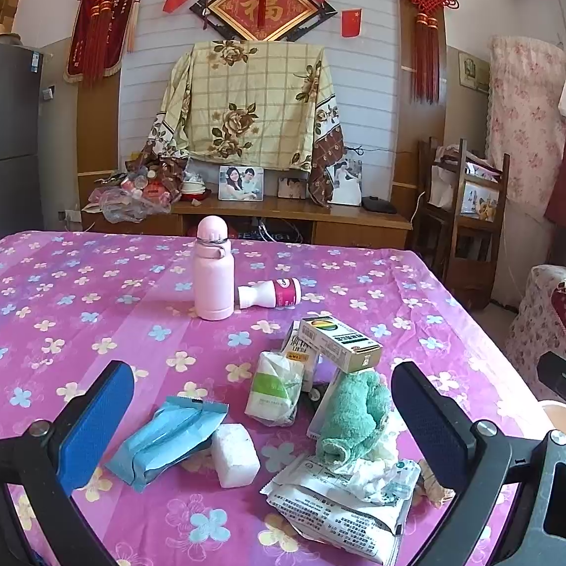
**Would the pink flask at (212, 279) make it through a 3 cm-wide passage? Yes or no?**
No.

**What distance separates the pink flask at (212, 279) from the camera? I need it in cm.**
About 47 cm.

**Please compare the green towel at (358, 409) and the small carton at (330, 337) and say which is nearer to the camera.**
The green towel.

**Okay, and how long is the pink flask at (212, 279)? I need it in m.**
About 0.17 m.

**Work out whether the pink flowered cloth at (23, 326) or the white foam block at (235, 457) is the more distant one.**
The pink flowered cloth.

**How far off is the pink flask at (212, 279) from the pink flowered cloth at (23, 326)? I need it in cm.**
About 37 cm.

